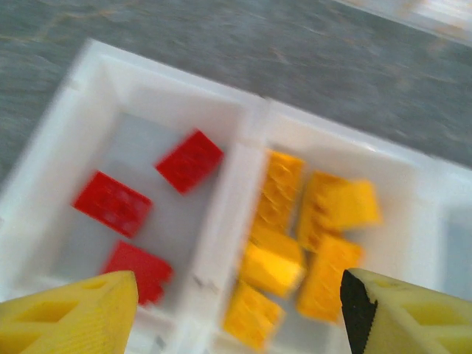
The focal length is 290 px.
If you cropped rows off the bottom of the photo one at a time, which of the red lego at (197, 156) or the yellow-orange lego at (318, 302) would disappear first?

the yellow-orange lego

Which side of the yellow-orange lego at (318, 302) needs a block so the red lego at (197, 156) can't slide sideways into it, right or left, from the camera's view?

left

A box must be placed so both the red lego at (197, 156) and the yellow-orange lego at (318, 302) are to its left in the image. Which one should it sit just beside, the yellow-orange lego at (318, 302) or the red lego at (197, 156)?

the yellow-orange lego

